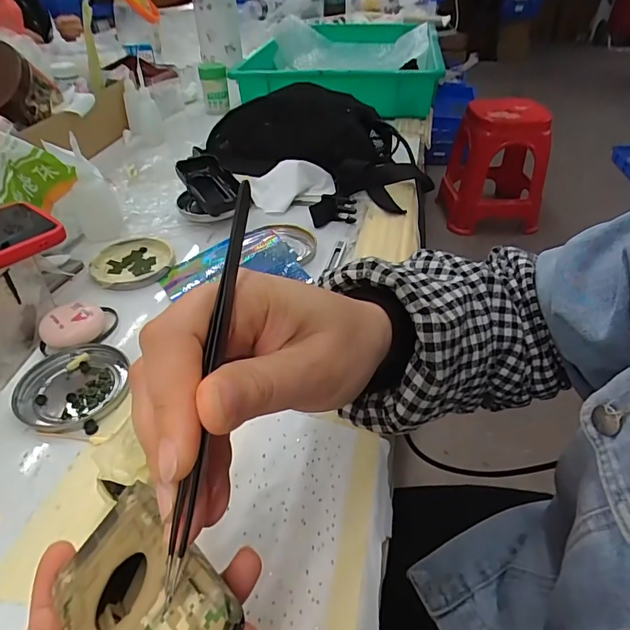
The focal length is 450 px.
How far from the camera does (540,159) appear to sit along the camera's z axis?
1880mm

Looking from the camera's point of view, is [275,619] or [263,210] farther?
[263,210]

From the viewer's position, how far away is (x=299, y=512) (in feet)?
0.874

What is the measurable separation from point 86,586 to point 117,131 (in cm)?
75.2

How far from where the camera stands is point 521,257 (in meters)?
0.343

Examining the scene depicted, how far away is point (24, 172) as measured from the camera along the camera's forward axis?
0.444m

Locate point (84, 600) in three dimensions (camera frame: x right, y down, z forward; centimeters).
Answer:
(-8.3, 10.3, 16.3)

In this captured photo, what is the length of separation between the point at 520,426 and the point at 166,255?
1.274 ft

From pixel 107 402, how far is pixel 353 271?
20.9 cm

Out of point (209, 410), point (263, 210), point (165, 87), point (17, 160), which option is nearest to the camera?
point (209, 410)

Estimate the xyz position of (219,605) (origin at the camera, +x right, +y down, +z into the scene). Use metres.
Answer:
(-0.027, 0.082, 0.128)

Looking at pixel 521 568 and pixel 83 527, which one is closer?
pixel 83 527

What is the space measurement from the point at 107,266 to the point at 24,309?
0.115 meters

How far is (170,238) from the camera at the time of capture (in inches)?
19.94

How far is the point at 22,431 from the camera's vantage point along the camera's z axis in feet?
1.014

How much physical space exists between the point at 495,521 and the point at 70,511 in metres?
0.355

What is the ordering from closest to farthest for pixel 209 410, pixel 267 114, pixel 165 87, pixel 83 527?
pixel 209 410, pixel 83 527, pixel 267 114, pixel 165 87

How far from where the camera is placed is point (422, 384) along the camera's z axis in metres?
0.232

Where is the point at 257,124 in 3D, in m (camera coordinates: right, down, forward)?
(-0.085, -0.279, 0.664)

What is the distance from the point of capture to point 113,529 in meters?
0.181

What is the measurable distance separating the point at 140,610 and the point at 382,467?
7.03 inches

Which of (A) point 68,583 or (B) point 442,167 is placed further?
(B) point 442,167

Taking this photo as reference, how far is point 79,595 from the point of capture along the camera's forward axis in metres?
0.167
